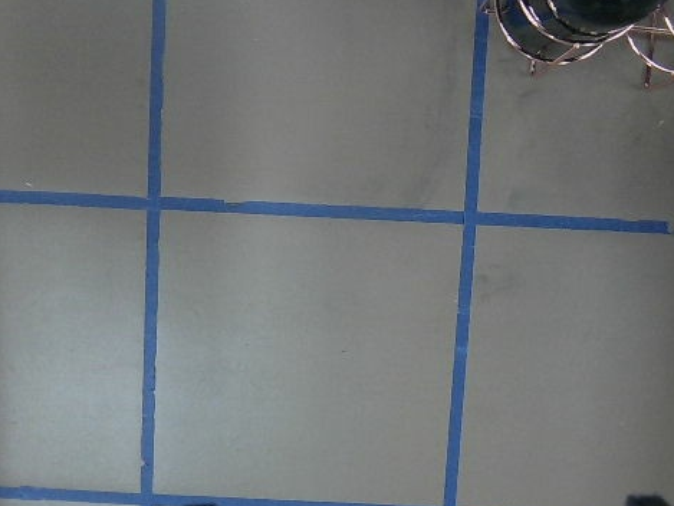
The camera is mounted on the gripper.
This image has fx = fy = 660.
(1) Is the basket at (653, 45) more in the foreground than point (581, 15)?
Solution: no
